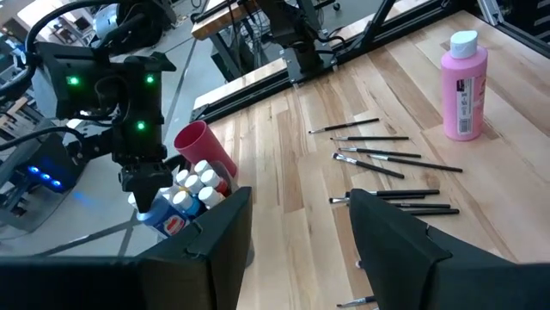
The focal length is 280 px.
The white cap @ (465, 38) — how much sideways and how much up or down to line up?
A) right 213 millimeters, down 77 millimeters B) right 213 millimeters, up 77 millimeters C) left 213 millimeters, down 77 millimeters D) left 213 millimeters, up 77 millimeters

B) right 213 millimeters, up 77 millimeters

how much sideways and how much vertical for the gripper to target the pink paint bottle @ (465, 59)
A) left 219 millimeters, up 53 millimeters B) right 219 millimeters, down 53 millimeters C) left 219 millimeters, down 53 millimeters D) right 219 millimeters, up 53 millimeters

D) right 219 millimeters, up 53 millimeters

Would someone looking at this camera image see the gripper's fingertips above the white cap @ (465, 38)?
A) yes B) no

B) no

